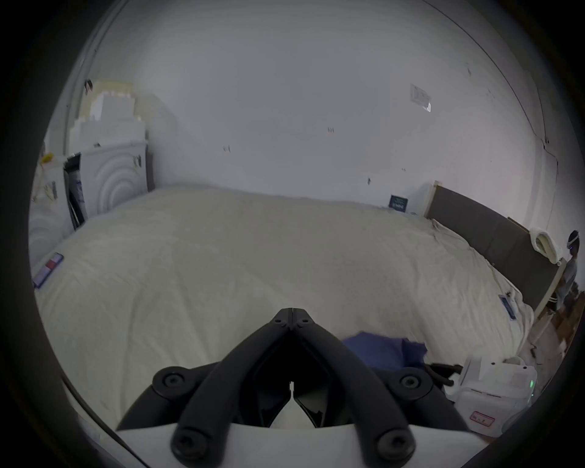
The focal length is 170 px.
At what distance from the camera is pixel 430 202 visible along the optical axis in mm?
1094

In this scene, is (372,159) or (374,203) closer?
(372,159)

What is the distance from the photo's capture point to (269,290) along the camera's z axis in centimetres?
34.3

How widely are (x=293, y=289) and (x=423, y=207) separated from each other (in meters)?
1.428

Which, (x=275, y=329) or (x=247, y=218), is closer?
(x=275, y=329)

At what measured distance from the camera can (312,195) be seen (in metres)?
1.148

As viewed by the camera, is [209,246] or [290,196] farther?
[290,196]

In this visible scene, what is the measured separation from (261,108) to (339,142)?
53.8 centimetres

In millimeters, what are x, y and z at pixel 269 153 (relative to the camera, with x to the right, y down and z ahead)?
(-151, -513, 1012)

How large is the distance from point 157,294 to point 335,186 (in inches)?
44.21

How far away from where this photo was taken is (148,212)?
547mm

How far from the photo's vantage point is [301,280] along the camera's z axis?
1.260 feet

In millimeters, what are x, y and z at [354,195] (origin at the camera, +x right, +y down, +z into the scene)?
(438, -276, 1157)

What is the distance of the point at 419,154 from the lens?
39.64 inches

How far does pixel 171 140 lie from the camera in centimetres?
90.9

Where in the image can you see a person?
(570, 268)

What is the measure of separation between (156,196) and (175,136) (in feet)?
1.693

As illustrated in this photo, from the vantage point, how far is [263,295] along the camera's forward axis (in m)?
0.328
